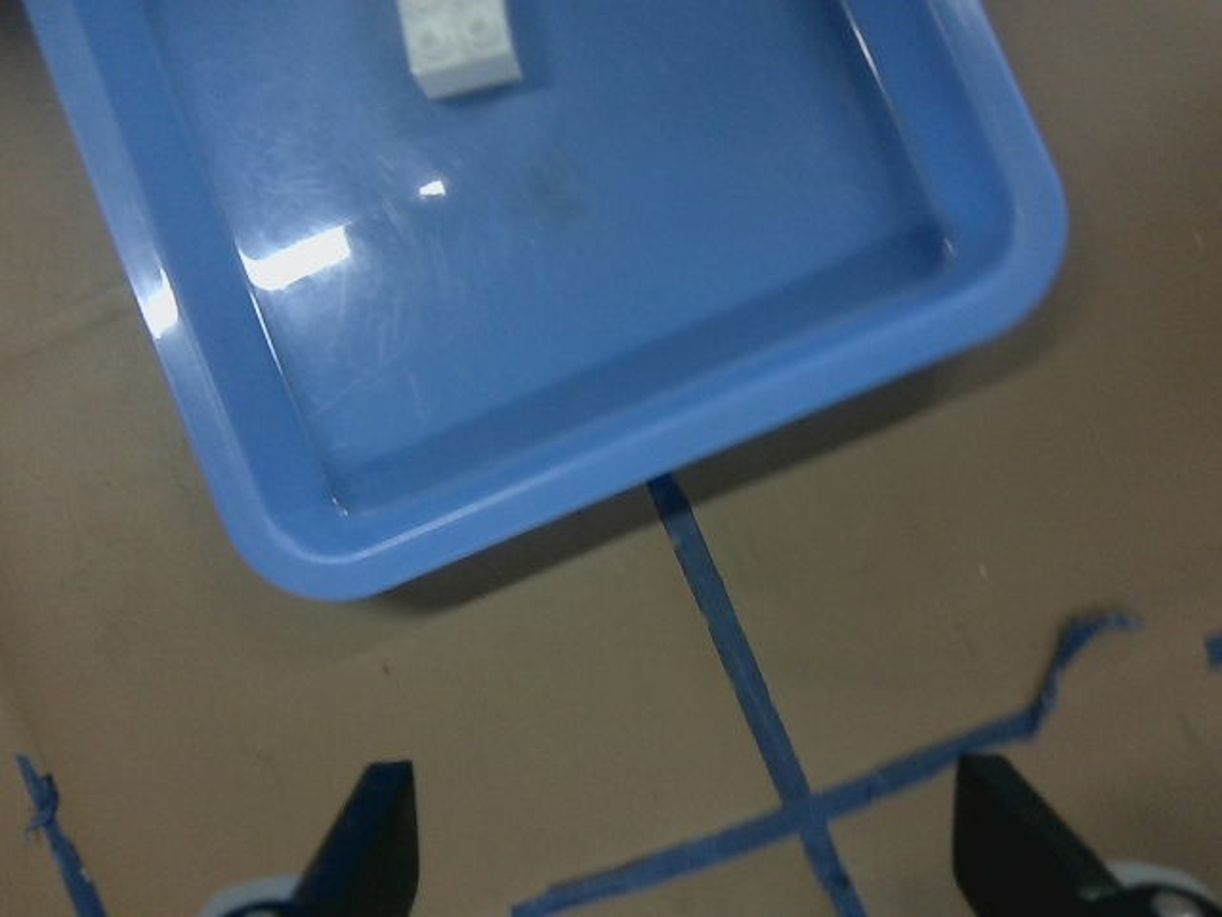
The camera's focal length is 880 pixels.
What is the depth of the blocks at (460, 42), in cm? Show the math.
Real size ~ 3.3 cm
Opposite edges: (407, 53), (510, 32)
Size in pixels = sqrt((510 - 407)**2 + (53 - 32)**2) = 105 px
Distance from the camera = focal length * real size / size in pixels = 880 * 3.3 / 105 = 27.7 cm
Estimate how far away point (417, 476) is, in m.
0.294
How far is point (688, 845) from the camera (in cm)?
28.6
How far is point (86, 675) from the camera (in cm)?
30.3
